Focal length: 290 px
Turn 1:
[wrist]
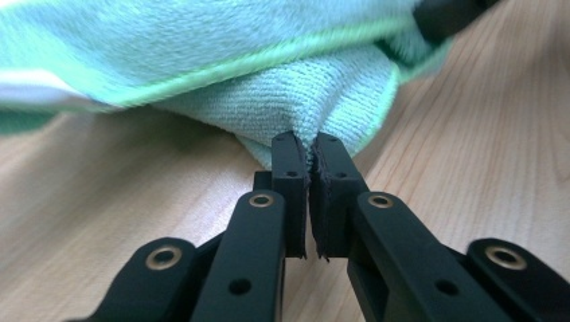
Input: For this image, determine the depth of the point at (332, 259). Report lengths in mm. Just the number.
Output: 113
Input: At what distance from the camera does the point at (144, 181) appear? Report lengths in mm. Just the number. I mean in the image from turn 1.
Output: 123
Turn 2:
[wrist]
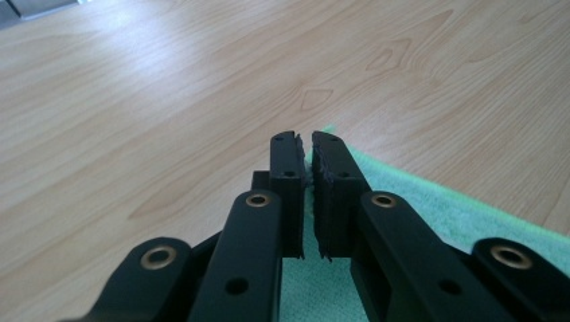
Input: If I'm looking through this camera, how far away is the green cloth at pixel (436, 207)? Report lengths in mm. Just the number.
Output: 171
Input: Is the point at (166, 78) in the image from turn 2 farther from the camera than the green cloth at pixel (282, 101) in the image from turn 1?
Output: yep
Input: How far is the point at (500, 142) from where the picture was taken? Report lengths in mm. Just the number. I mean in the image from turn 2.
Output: 199
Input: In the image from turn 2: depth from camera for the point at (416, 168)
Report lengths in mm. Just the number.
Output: 185
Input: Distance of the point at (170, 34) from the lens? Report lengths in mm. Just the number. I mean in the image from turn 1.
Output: 94
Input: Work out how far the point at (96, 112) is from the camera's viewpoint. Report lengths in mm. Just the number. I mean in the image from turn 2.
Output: 196
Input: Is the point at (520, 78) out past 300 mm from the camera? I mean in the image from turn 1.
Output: nope
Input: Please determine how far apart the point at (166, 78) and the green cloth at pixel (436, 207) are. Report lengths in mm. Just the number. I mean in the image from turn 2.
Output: 203
